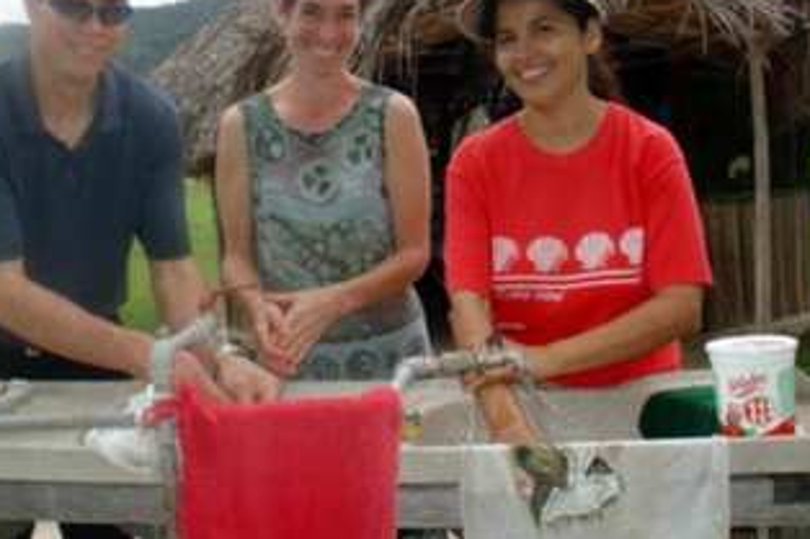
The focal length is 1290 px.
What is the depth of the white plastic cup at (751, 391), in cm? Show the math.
Endpoints: (753, 333), (753, 436)
True span ≈ 12.9 cm
Apparent span = 436 − 333 = 103 px
Depth = focal length × true span ÷ apparent span = 1290 × 12.9 ÷ 103 = 161.6 cm
